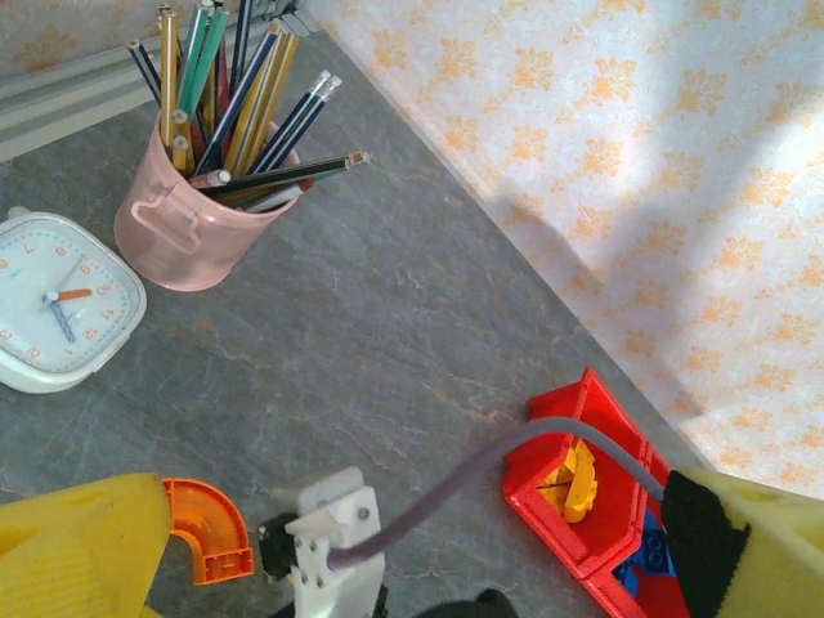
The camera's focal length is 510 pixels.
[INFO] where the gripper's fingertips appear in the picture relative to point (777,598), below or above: above
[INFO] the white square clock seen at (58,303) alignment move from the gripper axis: left: 8.2 inches and down: 2.1 inches
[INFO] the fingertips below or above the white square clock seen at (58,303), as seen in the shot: below
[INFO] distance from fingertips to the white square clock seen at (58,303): 11.5 inches
